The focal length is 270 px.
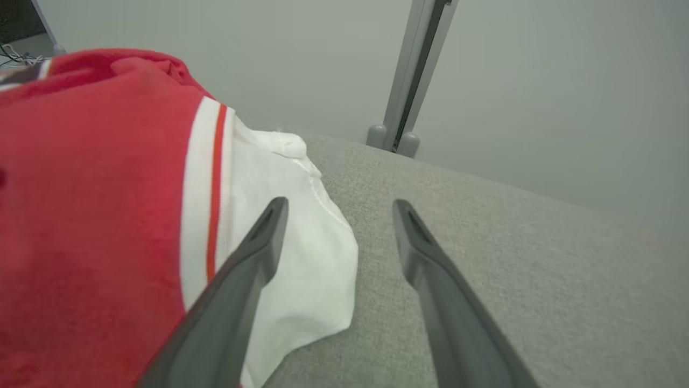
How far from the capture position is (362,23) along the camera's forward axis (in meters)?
0.45

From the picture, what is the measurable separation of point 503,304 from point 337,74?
480mm

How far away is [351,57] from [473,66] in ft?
0.70

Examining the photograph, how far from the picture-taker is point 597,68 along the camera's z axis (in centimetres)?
37.8

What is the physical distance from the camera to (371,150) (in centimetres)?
28.4

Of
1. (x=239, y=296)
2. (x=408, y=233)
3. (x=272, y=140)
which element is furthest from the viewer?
(x=272, y=140)

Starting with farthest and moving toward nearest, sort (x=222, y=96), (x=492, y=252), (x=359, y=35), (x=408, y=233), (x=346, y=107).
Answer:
(x=222, y=96)
(x=346, y=107)
(x=359, y=35)
(x=492, y=252)
(x=408, y=233)

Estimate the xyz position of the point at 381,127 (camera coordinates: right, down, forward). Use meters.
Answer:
(0.082, -0.134, 0.555)

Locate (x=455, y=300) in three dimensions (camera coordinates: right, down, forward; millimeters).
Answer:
(28, 27, 66)

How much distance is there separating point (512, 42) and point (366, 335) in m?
0.47

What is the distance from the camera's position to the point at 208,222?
0.10m

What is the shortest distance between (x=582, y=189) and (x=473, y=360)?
632 millimetres

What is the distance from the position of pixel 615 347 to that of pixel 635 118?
450 millimetres

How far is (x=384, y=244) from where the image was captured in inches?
7.21

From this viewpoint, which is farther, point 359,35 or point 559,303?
point 359,35

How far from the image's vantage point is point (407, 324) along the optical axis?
5.69 inches

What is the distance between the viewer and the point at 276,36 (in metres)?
0.51

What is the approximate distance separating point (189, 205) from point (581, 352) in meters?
0.22

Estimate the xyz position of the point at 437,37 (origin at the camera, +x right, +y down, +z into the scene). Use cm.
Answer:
(15.5, -25.2, 42.7)

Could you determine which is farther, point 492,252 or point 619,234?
point 619,234

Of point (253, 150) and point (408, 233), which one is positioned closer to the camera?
point (408, 233)

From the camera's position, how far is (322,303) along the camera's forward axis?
0.12 metres

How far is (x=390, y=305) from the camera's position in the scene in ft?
0.50
